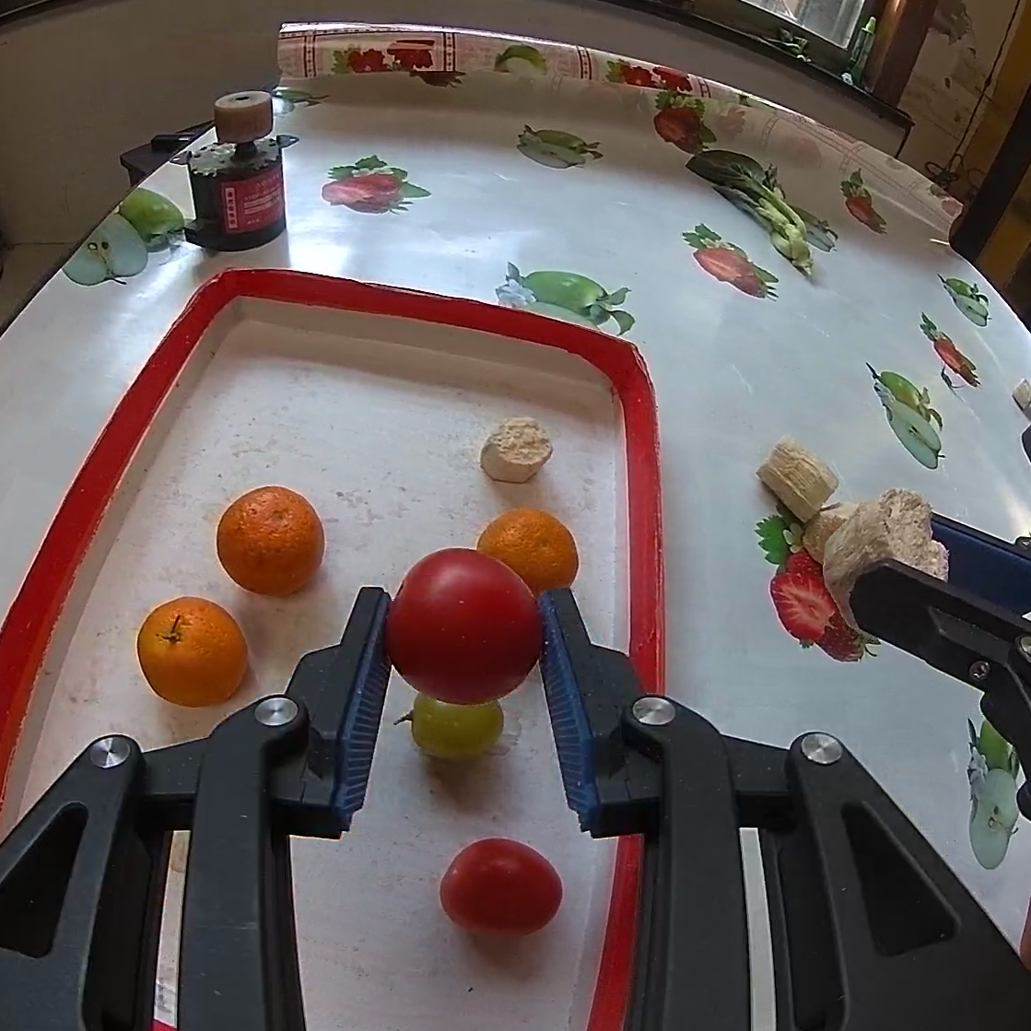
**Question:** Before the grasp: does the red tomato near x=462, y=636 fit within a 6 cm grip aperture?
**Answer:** yes

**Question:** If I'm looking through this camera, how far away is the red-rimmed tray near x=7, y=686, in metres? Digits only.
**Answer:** 0.128

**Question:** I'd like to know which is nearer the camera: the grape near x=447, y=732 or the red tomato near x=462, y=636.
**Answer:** red tomato

